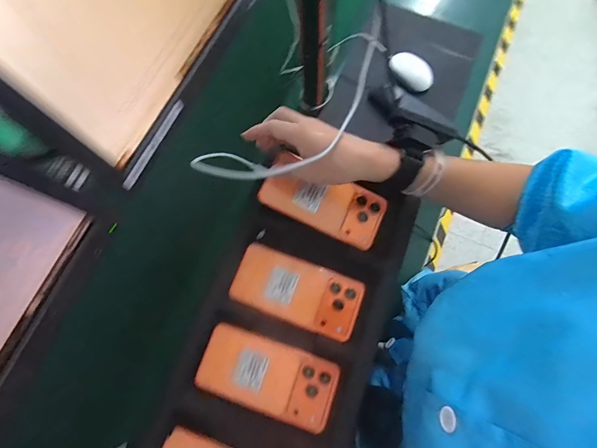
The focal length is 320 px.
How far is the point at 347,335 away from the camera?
0.392 meters

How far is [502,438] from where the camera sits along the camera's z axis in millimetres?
231

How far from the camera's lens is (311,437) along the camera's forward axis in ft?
1.186

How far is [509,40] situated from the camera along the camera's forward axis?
65.42 inches

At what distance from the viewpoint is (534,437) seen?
8.27 inches

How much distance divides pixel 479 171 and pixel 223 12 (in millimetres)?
304

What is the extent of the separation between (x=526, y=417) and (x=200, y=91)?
741mm

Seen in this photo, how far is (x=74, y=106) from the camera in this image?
0.185 meters

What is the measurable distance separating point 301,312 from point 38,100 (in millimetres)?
327

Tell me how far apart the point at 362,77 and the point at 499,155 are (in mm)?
1508

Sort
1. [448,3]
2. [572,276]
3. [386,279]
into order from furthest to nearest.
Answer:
[448,3] → [386,279] → [572,276]

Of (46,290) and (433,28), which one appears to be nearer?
(46,290)

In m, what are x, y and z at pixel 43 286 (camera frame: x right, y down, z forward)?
(-0.176, 0.043, 0.218)

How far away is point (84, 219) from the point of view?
23.0cm

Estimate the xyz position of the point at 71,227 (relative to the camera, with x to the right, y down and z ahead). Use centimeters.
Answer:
(-15.9, 0.3, 22.1)

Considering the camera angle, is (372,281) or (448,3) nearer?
(372,281)

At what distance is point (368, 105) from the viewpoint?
0.738 metres

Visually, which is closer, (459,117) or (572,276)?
(572,276)

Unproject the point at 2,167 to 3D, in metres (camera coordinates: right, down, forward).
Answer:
(-0.152, -0.029, 0.162)

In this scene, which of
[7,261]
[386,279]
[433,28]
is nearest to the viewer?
[7,261]

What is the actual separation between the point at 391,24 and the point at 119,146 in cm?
75.9

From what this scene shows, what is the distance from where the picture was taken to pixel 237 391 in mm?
372

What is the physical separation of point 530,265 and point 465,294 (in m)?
0.070
